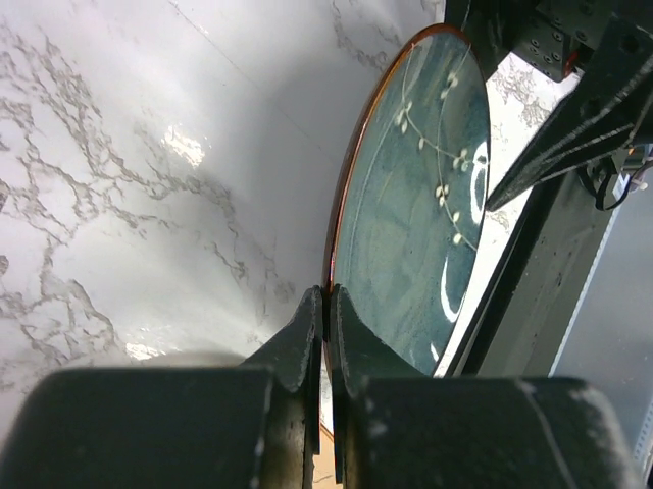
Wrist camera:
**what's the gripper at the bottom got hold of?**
it's holding the edge of a teal plate with a brown rim.

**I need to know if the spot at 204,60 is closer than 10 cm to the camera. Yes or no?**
no

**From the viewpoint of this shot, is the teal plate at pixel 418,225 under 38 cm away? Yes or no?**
yes

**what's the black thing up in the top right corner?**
part of another robot arm

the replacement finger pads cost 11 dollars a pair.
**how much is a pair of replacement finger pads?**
a pair costs 11 dollars.

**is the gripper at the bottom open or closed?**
it's closed, with its fingers pinched together on something thin.

